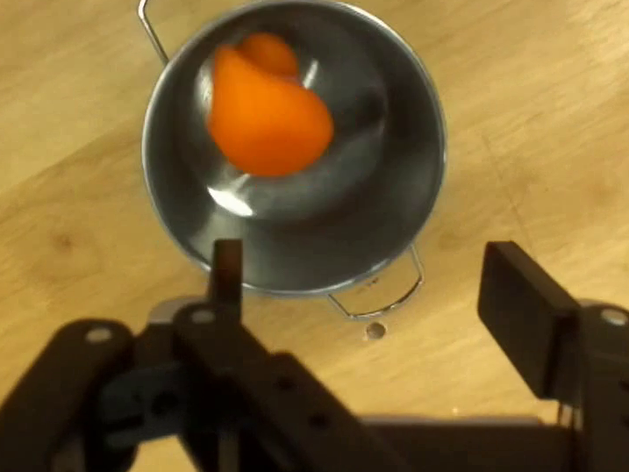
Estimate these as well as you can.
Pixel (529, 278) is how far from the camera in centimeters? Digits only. 14.6
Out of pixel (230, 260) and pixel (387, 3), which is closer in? pixel (230, 260)
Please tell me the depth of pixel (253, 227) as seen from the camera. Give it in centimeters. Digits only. 27.2
